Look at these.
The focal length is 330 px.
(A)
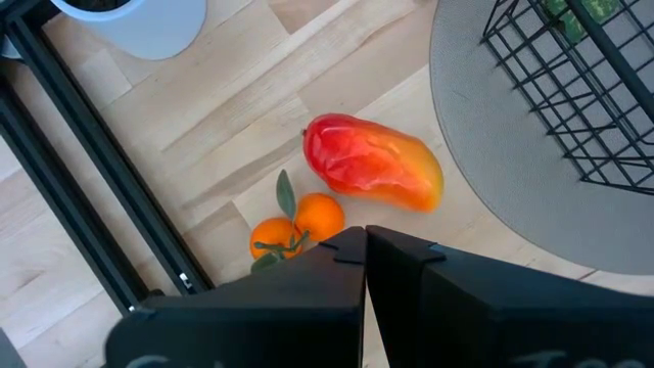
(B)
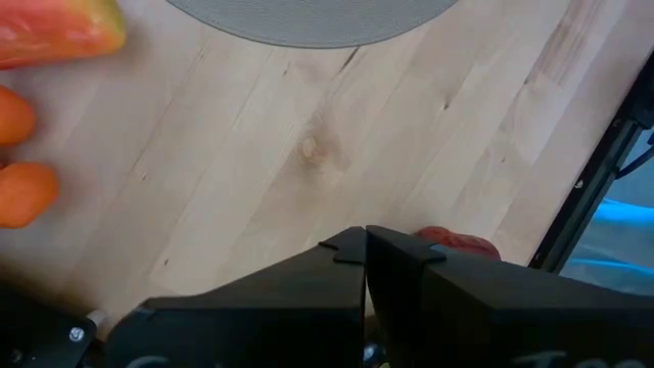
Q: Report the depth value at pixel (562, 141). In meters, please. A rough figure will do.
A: 0.30 meters
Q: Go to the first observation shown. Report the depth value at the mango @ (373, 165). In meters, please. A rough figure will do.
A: 0.25 meters
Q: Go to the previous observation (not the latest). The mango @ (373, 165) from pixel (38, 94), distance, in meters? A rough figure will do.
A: 0.33 meters
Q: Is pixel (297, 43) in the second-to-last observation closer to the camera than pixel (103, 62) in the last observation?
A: No
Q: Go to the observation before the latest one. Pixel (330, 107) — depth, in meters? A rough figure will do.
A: 0.31 meters
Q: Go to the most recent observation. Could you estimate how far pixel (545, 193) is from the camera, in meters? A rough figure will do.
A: 0.30 meters
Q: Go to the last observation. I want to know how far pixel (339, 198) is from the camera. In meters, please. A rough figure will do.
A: 0.27 meters
